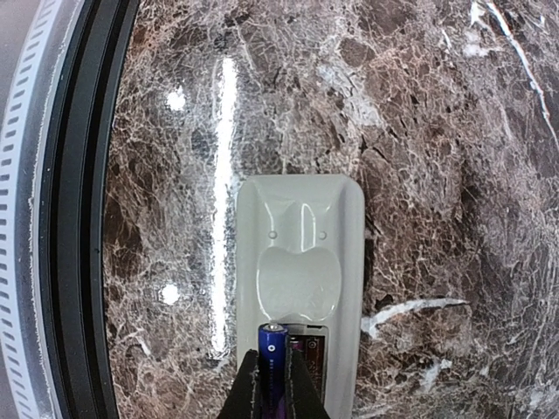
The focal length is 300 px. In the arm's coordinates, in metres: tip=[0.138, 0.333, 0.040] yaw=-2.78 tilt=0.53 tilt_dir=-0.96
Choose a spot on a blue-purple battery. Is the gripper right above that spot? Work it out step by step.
Blue-purple battery: at (272, 333)
Going straight down, the gripper lands at: (272, 361)
Offset right in the picture ≈ 0.001 m
Offset up in the picture ≈ 0.012 m
Picture right, in the arm's axes = (cos(yaw), sin(yaw)) = (cos(-2.78), sin(-2.78)) = (-0.935, -0.354)
Picture up, in the arm's axes = (-sin(yaw), cos(yaw)) = (0.354, -0.935)
Move = offset right · picture right + offset up · picture up = 0.001 · (-0.935, -0.354) + 0.012 · (0.354, -0.935) = (0.003, -0.012) m
Target = tip + move = (0.138, 0.333) + (0.003, -0.012) = (0.141, 0.321) m
Distance to move = √(0.003² + (-0.012)²) = 0.012 m
Lined up (within 0.02 m)? 0.012 < 0.02, so yes
